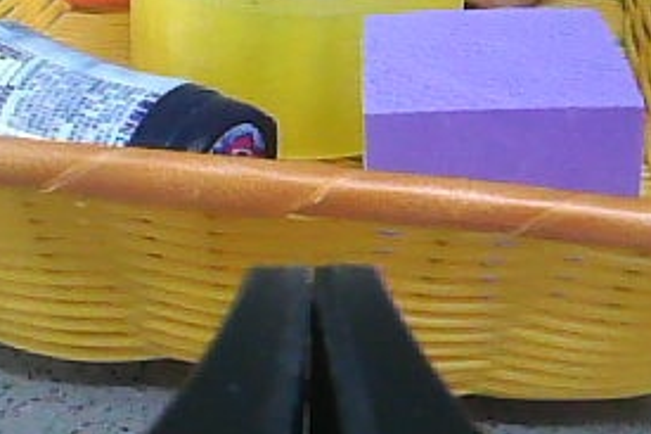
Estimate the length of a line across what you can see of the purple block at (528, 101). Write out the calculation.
Real size: about 6.1 cm
Edge pixels: (363, 101), (642, 101)
Size in pixels = 642 - 363 = 279 px
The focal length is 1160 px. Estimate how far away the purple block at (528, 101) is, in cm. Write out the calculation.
Distance = focal length * real size / size in pixels = 1160 * 6.1 / 279 = 25.4 cm
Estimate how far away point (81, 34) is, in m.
0.430
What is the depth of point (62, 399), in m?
0.270
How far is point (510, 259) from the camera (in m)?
0.221
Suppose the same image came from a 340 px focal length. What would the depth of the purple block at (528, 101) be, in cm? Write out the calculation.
Distance = focal length * real size / size in pixels = 340 * 6.1 / 279 = 7.4 cm
